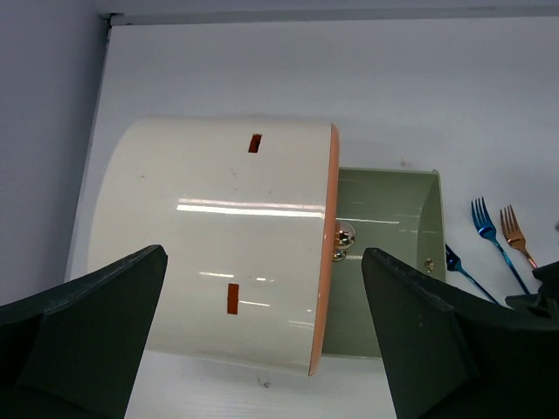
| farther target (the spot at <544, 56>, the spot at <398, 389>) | The spot at <544, 56> |
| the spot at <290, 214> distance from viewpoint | 22.5 cm |
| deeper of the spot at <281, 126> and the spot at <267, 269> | The spot at <281, 126> |
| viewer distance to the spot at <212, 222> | 22.9 cm |
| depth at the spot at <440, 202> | 39.4 cm |
